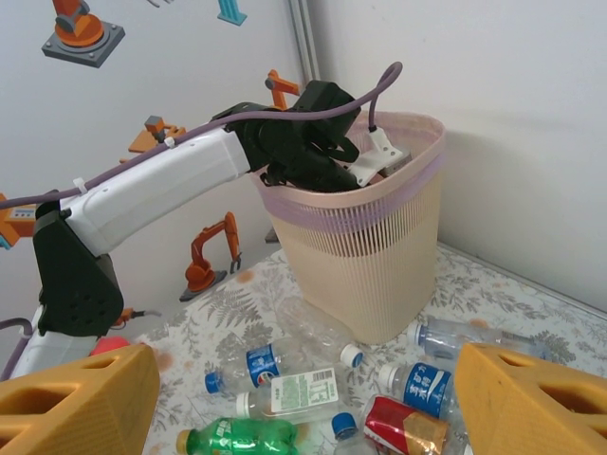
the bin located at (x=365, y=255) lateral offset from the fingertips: 8.0 centimeters right
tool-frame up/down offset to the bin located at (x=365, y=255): 18.0 centimeters down
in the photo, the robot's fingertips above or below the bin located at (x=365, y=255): below
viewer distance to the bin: 49.3 centimeters
